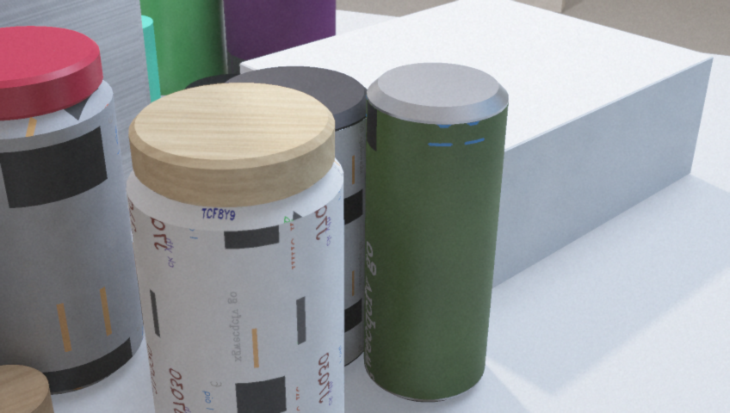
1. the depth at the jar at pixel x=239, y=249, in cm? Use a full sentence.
The jar at pixel x=239, y=249 is at a depth of 26.4 centimeters.
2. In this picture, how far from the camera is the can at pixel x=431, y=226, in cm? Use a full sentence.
Seen from the camera, the can at pixel x=431, y=226 lies at a depth of 34.5 centimeters.
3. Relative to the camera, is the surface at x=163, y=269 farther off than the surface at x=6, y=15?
No.
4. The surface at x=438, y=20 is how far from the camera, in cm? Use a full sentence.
In camera coordinates, the surface at x=438, y=20 has a depth of 59.8 centimeters.
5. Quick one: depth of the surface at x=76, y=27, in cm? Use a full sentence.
The distance between the lens and the surface at x=76, y=27 is 44.1 centimeters.
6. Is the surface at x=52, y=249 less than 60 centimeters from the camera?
Yes.
